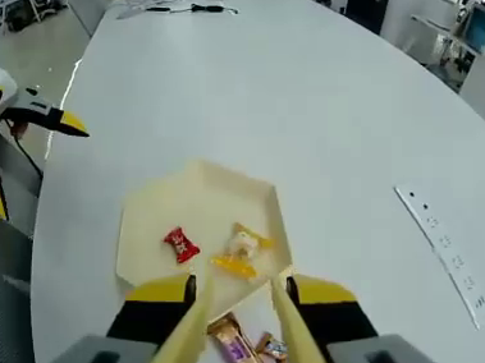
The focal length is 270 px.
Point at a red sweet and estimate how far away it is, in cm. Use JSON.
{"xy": [184, 247], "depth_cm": 30.5}
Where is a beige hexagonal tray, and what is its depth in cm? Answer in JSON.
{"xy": [201, 198], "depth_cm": 37.1}
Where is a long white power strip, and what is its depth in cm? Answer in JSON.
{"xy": [417, 205], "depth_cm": 38.7}
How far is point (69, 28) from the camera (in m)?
3.344
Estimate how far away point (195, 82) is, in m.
0.594
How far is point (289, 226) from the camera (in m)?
0.353
